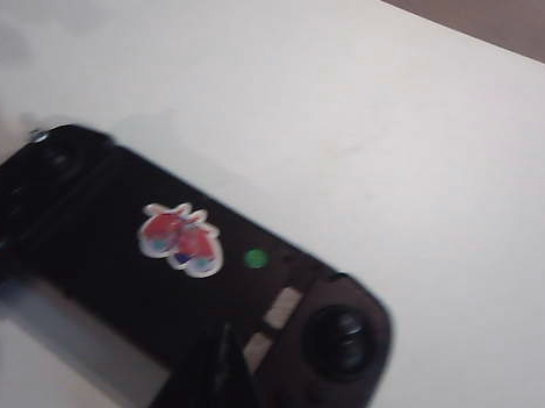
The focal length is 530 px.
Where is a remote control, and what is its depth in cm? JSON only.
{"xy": [78, 212], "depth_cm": 26.7}
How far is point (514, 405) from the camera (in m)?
0.24
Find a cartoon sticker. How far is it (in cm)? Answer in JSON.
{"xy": [178, 235], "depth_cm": 26.2}
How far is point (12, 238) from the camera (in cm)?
24.8
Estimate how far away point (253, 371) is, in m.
0.22
